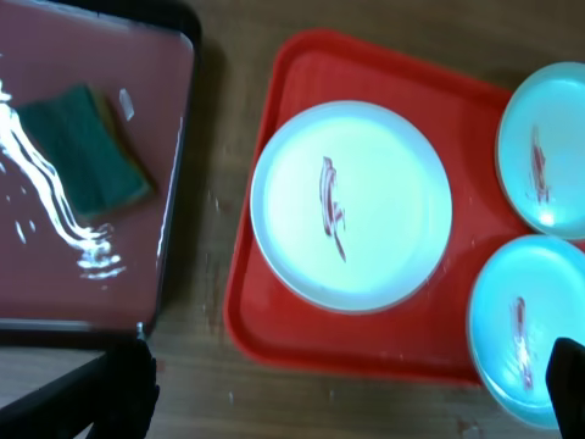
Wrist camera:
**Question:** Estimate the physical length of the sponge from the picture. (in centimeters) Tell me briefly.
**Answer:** 9 cm or so.

